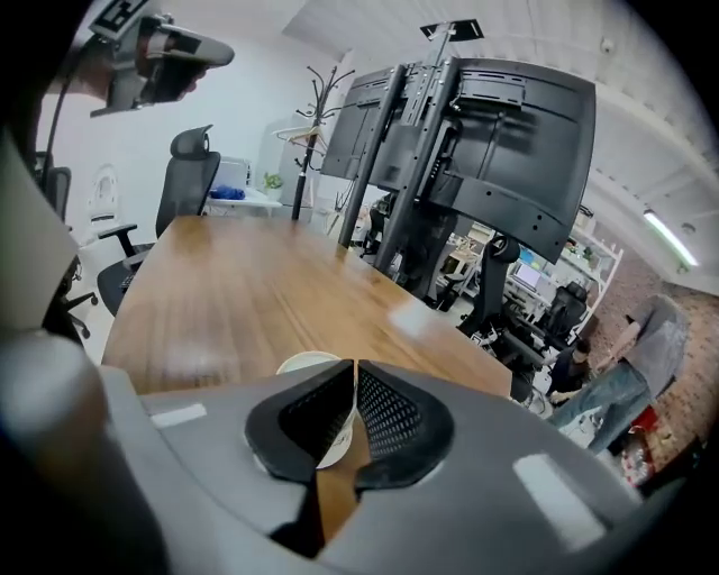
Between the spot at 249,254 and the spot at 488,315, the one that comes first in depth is the spot at 249,254.
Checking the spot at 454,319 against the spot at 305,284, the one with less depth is the spot at 305,284.
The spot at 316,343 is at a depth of 213 mm.
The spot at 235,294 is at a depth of 234 mm.
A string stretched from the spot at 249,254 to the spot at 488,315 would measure 1128 mm.
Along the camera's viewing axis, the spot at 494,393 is 205 mm out.
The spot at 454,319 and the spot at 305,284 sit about 2037 mm from each other.
